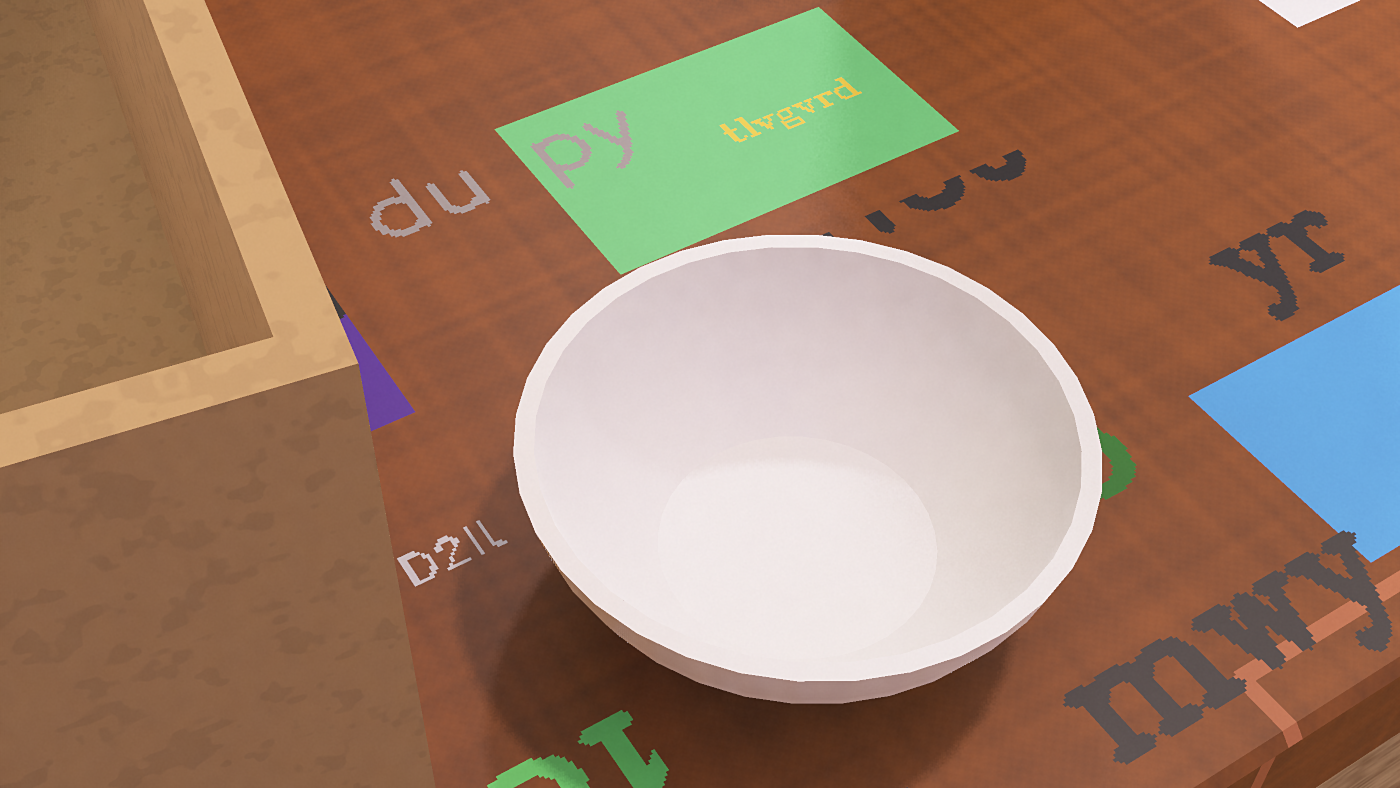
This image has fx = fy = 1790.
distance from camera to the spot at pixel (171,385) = 14.9cm.
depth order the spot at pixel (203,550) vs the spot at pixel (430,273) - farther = The spot at pixel (430,273).
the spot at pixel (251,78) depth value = 36.9cm.
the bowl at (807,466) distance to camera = 29.6cm.
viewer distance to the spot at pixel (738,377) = 30.0cm.
